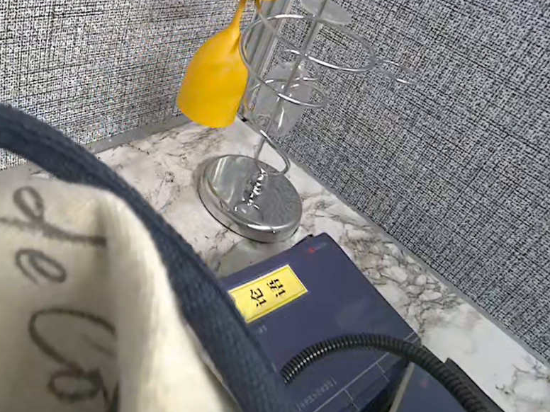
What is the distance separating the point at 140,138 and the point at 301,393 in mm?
421

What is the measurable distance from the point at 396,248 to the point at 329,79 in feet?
0.85

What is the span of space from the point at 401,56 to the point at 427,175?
16.6cm

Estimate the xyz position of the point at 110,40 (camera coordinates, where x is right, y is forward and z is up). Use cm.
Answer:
(-21.4, 58.2, 20.4)

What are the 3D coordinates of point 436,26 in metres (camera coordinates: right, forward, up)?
(0.209, 0.710, 0.233)

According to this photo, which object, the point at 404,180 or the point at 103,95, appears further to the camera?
the point at 404,180

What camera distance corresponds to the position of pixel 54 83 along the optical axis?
0.55 m

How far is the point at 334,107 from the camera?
0.82m

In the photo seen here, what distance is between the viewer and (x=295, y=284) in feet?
1.70

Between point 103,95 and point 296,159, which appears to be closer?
point 103,95

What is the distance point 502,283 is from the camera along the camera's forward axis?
0.78 metres

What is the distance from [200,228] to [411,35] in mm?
397

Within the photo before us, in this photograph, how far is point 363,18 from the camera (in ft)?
2.47

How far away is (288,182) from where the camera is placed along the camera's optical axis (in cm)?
74.3

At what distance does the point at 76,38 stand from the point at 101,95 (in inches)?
4.28

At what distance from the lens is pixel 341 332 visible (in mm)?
510

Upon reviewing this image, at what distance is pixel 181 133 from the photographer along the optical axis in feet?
2.50

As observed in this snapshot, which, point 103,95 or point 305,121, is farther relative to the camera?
point 305,121

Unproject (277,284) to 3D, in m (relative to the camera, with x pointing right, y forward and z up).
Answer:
(-0.004, 0.507, -0.070)

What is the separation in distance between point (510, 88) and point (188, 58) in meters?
0.43

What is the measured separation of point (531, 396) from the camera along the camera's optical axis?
2.190ft
